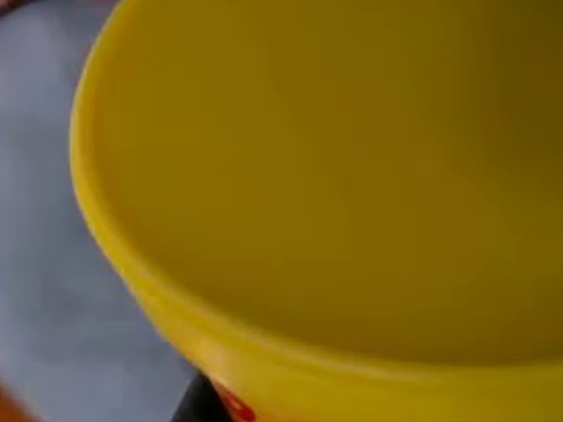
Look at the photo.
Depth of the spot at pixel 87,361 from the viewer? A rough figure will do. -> 35 cm
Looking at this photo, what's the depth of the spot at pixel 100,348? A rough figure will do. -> 35 cm
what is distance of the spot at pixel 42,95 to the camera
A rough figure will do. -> 49 cm
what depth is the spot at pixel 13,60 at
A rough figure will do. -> 52 cm
